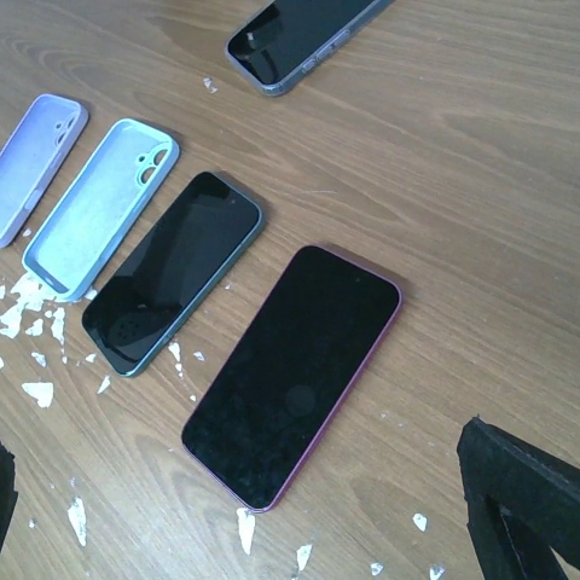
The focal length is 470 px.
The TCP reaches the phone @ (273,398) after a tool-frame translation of 22 millimeters right, 100 millimeters down and 142 millimeters forward.
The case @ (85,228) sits 380 millimeters from the camera.
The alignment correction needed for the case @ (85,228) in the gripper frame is 120 millimeters left and 51 millimeters down.
